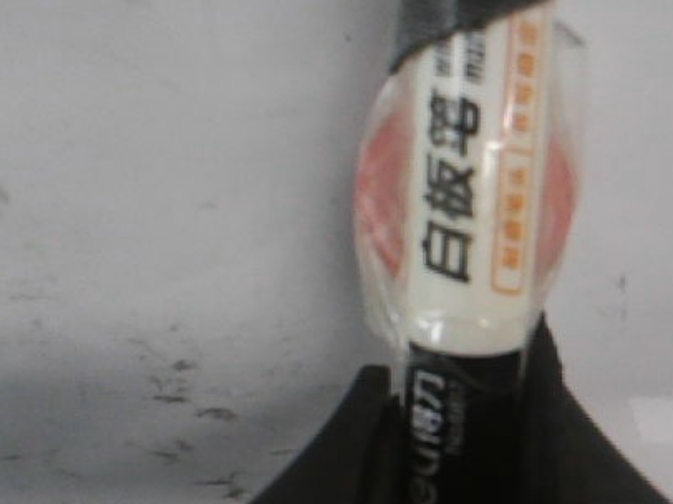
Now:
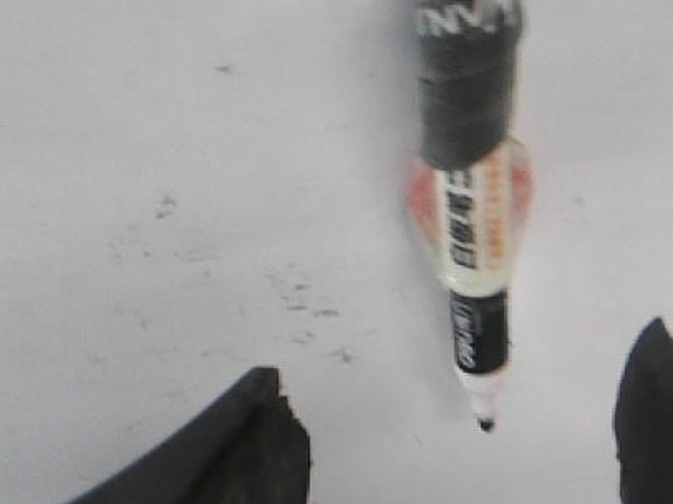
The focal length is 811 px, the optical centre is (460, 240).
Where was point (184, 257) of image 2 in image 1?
[6, 292]
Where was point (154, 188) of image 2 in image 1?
out of view
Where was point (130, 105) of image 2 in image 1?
out of view
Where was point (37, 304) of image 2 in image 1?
out of view
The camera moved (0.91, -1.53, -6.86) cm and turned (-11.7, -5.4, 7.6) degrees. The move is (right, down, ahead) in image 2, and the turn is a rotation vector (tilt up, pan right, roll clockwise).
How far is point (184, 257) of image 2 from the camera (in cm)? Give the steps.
In image 1: (6, 292)
Lens distortion: small
Corrected for the turn = (6, 292) rotated by (11.7, 5.4, -7.6) degrees = (101, 180)
Parallax in x = 101 - 184 = -83 px
Pixels from centre = 101 - 460 = -359 px
Depth = (focal length * move right - pixels from centre * move ahead) / parallax = (811 * 0.91 - (-359) * (-6.86)) / (-83) = (738.01 - 2462.74) / (-83) = -1724.73 / (-83) = 20.8 cm
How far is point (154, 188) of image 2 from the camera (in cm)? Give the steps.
In image 1: out of view, so can't triangulate
Depth by eye: about 19.6 cm
